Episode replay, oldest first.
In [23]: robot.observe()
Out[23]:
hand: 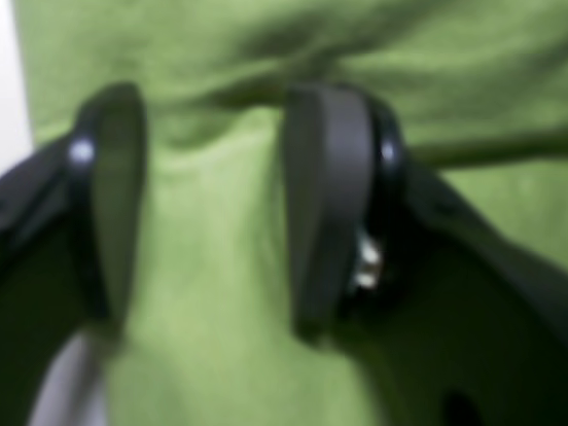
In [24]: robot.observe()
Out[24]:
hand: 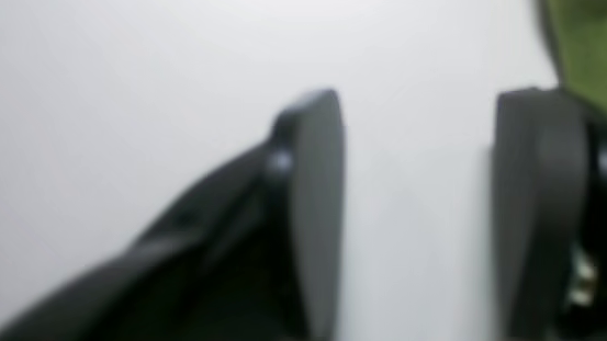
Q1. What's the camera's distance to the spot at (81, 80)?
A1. 0.13 m

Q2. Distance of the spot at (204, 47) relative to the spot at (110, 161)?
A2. 0.03 m

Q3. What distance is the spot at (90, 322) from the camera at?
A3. 0.07 m

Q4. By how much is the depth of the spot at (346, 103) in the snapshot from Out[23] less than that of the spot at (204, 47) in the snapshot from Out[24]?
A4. 0.04 m

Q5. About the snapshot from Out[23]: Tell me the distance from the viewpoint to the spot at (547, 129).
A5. 0.12 m

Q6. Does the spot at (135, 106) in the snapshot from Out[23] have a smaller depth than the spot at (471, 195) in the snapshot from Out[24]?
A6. yes

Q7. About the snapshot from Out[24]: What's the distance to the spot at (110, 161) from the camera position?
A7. 0.13 m

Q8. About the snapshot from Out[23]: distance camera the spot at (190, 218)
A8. 0.11 m

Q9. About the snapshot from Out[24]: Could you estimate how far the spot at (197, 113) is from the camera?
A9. 0.13 m

